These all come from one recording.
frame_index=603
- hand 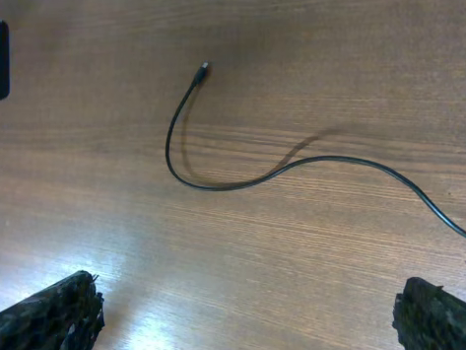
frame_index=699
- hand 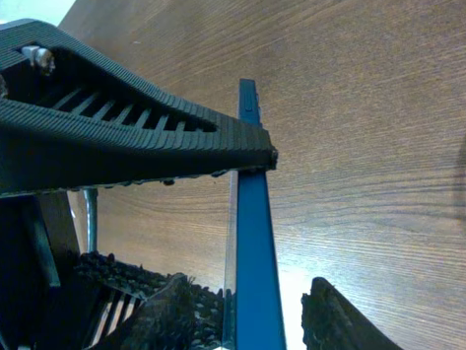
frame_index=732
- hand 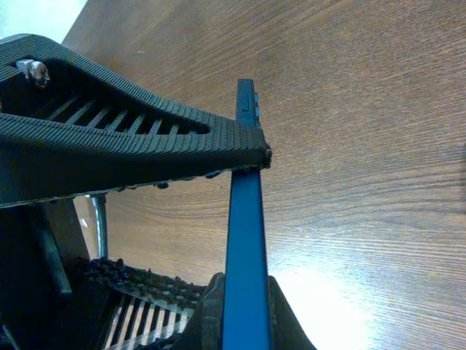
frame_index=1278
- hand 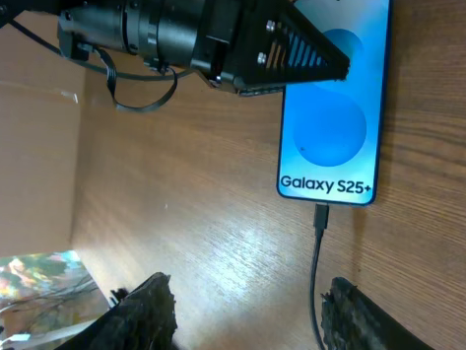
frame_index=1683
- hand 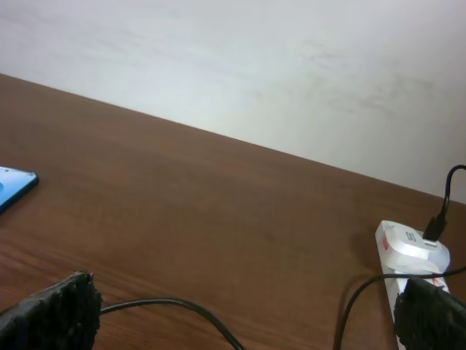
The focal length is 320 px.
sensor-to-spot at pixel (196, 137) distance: 61.0 cm
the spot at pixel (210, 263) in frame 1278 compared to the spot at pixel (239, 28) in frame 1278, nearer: the spot at pixel (239, 28) in frame 1278
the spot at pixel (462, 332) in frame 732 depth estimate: 20.3 cm
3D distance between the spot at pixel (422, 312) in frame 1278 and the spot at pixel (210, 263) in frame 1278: 23.9 cm
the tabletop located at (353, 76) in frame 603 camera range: 32.3 cm
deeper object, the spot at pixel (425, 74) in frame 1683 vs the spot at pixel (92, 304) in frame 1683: the spot at pixel (425, 74) in frame 1683
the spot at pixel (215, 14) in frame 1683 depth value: 54.6 cm
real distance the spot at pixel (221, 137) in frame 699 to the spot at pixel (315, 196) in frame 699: 21.2 cm
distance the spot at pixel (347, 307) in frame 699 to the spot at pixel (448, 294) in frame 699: 18.5 cm
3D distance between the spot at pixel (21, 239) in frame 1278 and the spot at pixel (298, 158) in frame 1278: 79.0 cm
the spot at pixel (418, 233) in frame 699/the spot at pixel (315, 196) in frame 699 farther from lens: the spot at pixel (315, 196) in frame 699
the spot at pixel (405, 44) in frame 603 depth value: 30.4 cm
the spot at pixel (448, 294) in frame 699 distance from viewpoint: 20.4 cm
